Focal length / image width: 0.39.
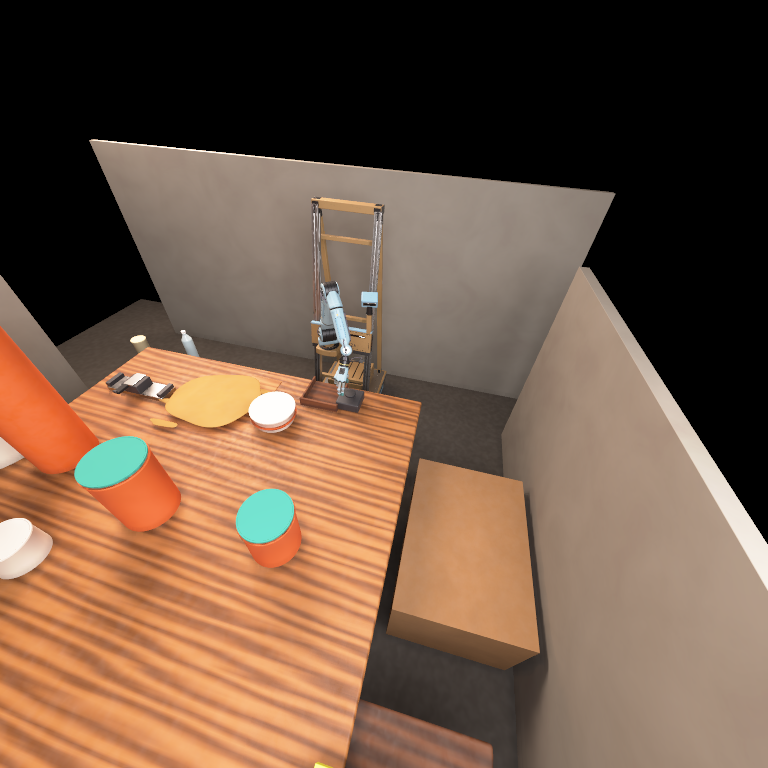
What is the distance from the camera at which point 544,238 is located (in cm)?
230.2

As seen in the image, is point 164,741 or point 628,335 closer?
point 164,741

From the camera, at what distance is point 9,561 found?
1.213m

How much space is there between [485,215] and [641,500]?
203.5cm

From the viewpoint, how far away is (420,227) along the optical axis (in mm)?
2447

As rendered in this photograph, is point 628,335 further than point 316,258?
No

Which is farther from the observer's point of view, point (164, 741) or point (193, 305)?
point (193, 305)

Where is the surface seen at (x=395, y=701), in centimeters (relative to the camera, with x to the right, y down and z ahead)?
(5.7, 157.9, 159.0)

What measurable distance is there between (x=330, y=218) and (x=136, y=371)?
1813 millimetres

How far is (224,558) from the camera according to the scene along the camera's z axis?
4.456 ft

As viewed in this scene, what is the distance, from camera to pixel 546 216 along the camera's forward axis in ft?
7.263

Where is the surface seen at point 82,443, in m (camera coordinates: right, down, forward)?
(-1.536, 0.303, 1.629)

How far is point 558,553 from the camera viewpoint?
4.818 ft

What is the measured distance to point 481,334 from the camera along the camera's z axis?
2.908 metres

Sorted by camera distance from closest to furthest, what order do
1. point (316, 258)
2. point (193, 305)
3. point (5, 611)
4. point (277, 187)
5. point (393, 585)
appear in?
point (5, 611) → point (393, 585) → point (316, 258) → point (277, 187) → point (193, 305)

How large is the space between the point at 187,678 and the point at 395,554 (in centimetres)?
127.0

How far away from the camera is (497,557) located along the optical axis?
164.7 centimetres

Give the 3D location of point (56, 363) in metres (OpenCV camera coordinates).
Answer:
(-2.347, -0.147, 2.292)

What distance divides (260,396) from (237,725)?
140.2cm

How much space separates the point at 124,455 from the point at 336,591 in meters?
1.008

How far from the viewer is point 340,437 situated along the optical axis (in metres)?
1.870

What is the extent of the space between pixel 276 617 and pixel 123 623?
1.812ft

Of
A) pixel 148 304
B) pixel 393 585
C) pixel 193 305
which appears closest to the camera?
pixel 393 585
